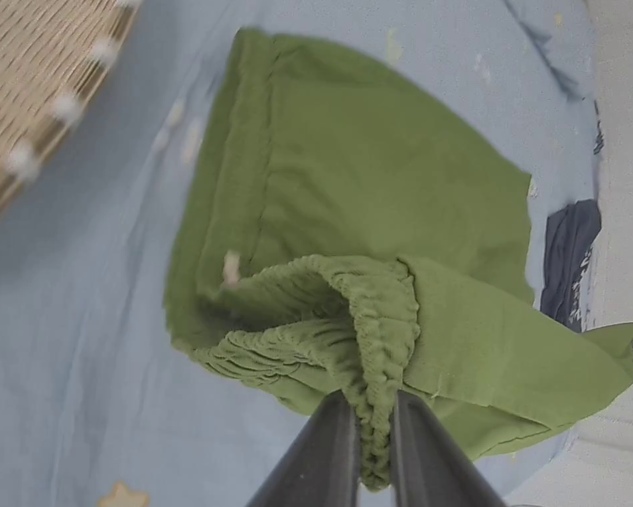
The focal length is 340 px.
Input: Need to know how much deeper the spot at pixel (606, 277) is than the spot at pixel (291, 14). In centimeters, please. Roughly is fine.
Output: 54 cm.
Input: Which one's further back, the spot at pixel (507, 185) or the spot at pixel (521, 460)?
Output: The spot at pixel (521, 460).
Input: Is the spot at pixel (375, 44) in front of the spot at pixel (445, 92), as seen from the camera?
Output: Yep.
Input: Guess how far the spot at pixel (103, 12) is from the lens. In centimeters, please. Roughly is fine.
Output: 12 cm.
Input: Measure the straight-line distance from the spot at pixel (375, 44) to the spot at pixel (606, 277). In centimeters, please. Roughly is fine.
Output: 96 cm.
Input: Distance from the spot at pixel (521, 460) to the spot at pixel (103, 12) in centimeters? Roughly is fine.
Output: 83 cm.
Input: How much distance lies between the spot at pixel (445, 92) and the spot at pixel (507, 185), point to point in centimeters? Roughly is fine.
Output: 18 cm.
